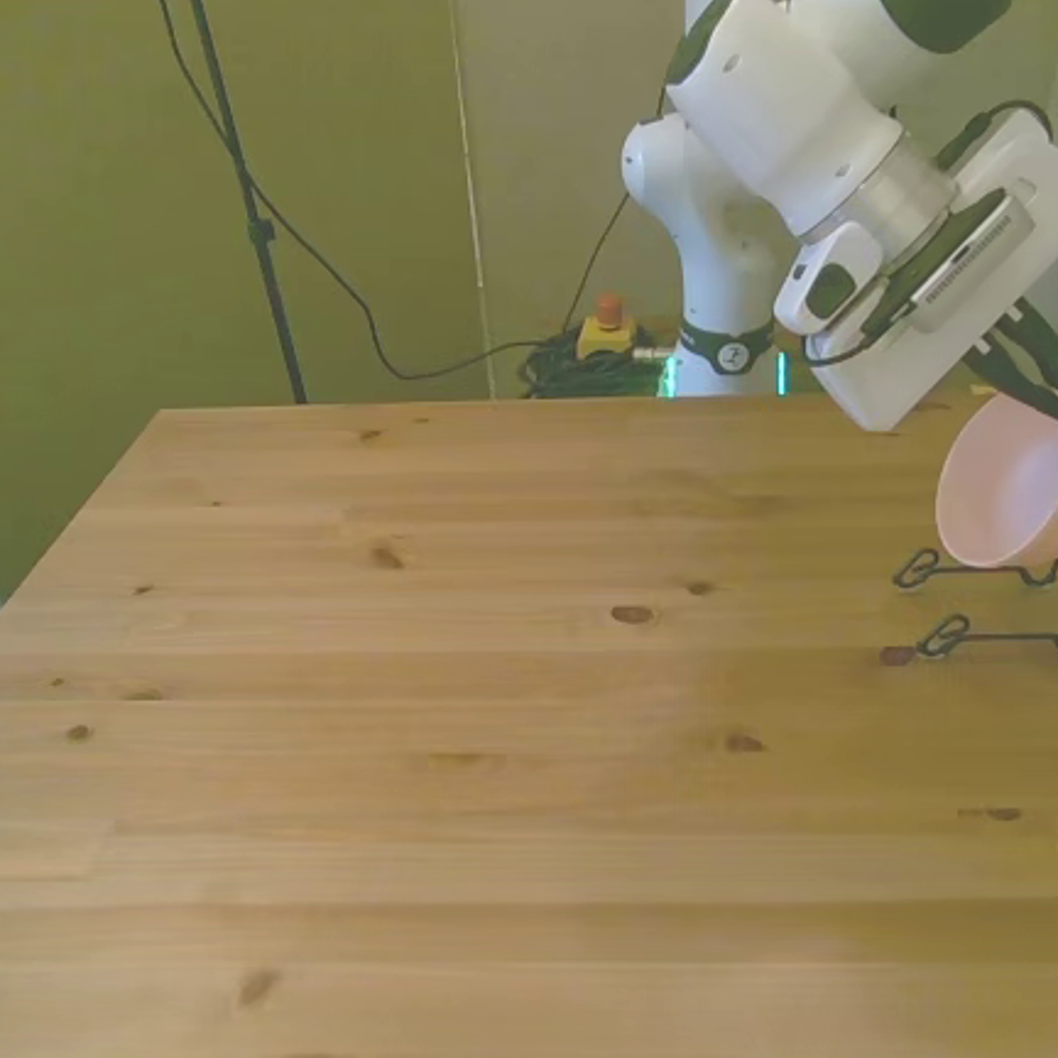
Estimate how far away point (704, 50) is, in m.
0.542
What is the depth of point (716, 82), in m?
0.543
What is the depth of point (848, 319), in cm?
58.1
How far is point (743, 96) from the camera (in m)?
0.541
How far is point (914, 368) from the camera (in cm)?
59.7
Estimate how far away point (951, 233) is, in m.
0.570
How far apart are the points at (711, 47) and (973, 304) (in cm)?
21.9
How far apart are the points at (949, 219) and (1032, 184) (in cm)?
5.4
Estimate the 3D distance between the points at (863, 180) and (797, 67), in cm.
7.4
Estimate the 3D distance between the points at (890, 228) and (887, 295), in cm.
4.4
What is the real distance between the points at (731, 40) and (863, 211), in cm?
12.0
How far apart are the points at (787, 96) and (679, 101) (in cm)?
6.5
